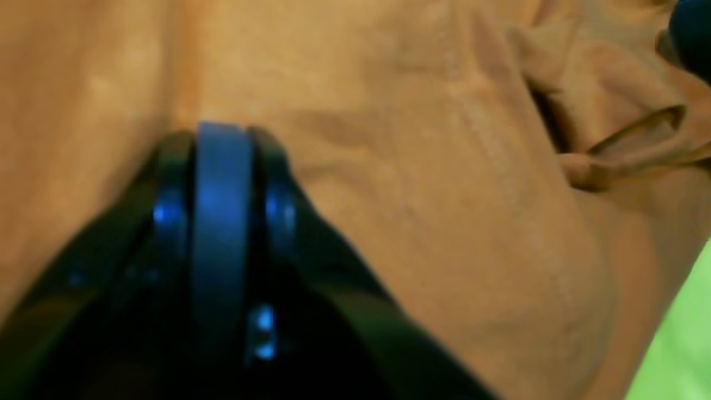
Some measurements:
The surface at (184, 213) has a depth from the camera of 9.7 cm.
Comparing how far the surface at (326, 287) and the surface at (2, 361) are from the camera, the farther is the surface at (326, 287).
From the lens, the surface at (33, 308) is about 7.3 cm away.
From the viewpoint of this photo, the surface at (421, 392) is 6.8 cm away.
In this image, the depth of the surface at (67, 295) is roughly 7.6 cm.
